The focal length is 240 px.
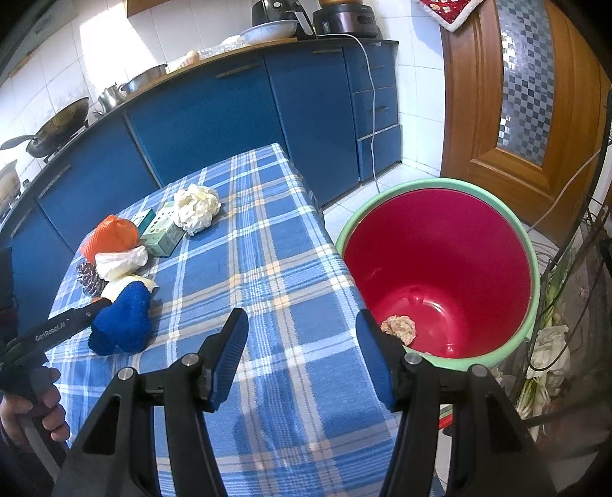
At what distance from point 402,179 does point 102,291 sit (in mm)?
1360

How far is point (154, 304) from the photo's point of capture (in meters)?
0.21

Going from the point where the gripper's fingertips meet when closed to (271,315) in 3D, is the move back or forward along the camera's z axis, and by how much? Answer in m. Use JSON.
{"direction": "forward", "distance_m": 0.043}

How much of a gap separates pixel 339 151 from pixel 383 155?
35.6 cm

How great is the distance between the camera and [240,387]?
138mm

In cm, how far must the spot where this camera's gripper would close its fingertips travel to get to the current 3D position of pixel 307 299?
4.7

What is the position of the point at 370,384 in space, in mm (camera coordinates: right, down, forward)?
(41, 81, 123)

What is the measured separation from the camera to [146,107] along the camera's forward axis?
0.44 m

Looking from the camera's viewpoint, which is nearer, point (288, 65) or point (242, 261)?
point (242, 261)

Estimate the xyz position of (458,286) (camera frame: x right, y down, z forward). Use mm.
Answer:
(270, 60, 343)

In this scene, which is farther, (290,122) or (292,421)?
(290,122)

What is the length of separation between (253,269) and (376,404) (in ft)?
0.49

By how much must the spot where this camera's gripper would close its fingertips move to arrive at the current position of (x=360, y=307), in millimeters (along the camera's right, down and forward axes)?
(39, 3, 33)

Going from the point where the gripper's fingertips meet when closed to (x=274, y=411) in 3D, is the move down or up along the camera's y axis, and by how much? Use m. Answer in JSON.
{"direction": "down", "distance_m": 0.064}

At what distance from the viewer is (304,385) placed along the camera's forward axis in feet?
0.43

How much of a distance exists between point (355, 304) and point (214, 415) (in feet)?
0.43

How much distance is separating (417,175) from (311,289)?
129.8cm

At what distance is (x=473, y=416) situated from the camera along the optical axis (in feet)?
0.14

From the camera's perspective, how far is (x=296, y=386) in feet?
0.43

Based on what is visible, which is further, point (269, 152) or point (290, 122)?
point (290, 122)

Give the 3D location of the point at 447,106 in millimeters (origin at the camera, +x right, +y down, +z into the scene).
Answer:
(677, -686, 792)

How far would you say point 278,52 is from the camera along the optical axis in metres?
0.57

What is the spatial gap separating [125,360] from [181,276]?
0.11 m

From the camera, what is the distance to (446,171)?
103.7 centimetres

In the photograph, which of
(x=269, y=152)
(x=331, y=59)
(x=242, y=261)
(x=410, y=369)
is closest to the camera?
(x=410, y=369)

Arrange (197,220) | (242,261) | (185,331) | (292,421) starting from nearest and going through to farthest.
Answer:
(292,421), (185,331), (242,261), (197,220)

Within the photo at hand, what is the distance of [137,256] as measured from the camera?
234 millimetres
